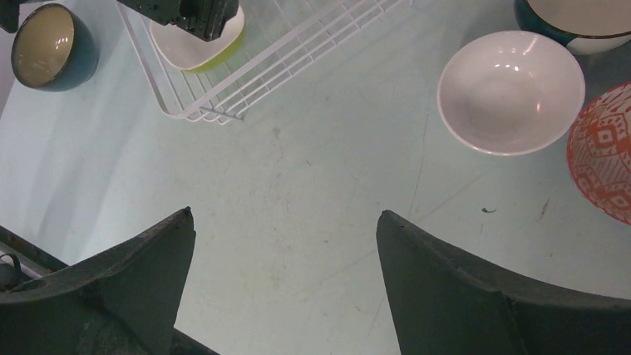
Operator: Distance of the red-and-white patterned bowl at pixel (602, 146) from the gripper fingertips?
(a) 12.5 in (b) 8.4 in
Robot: a
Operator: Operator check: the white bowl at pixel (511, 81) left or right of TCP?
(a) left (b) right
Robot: b
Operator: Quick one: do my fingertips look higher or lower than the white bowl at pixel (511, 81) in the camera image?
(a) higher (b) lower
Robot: b
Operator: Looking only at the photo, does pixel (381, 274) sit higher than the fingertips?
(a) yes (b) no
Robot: b
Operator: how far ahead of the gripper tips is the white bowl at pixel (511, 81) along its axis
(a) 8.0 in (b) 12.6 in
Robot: a
